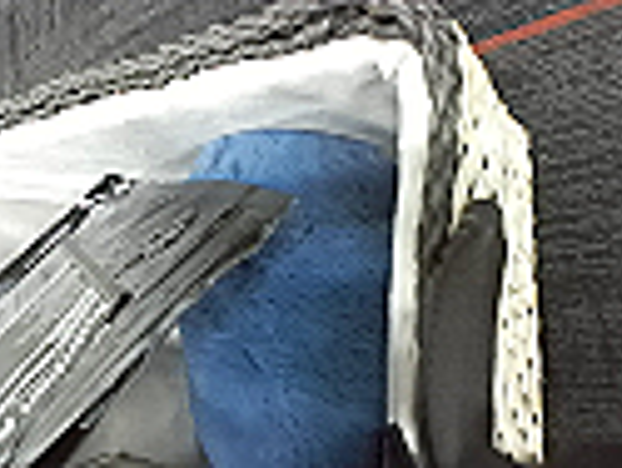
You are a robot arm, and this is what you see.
**Which of these is closer to the viewer: the spot at pixel (604, 346) or the blue cloth at (286, 311)?**
blue cloth at (286, 311)

**By what amount is the spot at pixel (614, 156) deeper than the spot at pixel (365, 231)? I need it in inches.**
1.7

**How much distance lies between the blue cloth at (286, 311) and the spot at pixel (599, 400), point to point? I need it in inches.**
7.5

**Camera-to-spot at pixel (544, 201) range? I need it in inches.**
10.3

**How far does the spot at pixel (614, 186) lie from the point of view of this shot? I need it in inches.**
9.5

**the depth at the spot at pixel (599, 400)? I need it in inches.**
9.3

**What's the depth to the spot at pixel (619, 87)? I need it in inches.**
9.5

**How far apart are the spot at pixel (604, 346) and the spot at pixel (614, 186) in real space, point to point? I need it in inches.**
3.6

